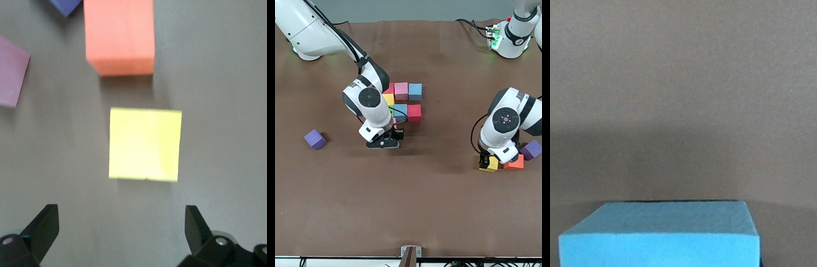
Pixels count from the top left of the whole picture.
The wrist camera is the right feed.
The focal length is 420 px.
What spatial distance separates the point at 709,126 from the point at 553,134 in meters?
0.071

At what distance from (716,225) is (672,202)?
5.3 cm

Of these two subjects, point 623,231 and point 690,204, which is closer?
point 623,231

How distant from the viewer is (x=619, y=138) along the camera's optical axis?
0.624ft

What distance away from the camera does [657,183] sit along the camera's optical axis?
18.9cm

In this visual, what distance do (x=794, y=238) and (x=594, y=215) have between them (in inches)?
3.41

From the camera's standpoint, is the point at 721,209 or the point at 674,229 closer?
the point at 674,229

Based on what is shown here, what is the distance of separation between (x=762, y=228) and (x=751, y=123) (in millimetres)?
46

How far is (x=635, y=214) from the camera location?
0.156 metres

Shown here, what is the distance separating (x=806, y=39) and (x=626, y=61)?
0.259ft

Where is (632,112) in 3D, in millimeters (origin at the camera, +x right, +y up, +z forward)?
(-23, 9, 189)

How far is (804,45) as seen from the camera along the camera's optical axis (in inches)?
6.99

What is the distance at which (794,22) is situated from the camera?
178 millimetres

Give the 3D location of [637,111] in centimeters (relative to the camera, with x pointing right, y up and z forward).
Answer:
(-2.0, 1.0, 18.9)

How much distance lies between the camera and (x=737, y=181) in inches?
7.27

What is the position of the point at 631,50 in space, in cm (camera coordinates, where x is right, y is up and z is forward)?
(-2.3, 3.7, 18.7)

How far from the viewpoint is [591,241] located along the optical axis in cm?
12.4

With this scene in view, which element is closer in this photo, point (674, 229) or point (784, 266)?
point (674, 229)

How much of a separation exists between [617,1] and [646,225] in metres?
0.104

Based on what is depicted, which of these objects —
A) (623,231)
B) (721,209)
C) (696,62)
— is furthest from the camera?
(696,62)

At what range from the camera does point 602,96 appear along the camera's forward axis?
19.0cm

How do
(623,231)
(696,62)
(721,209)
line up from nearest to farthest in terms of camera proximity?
(623,231) → (721,209) → (696,62)

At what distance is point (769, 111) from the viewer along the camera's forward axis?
0.594 feet
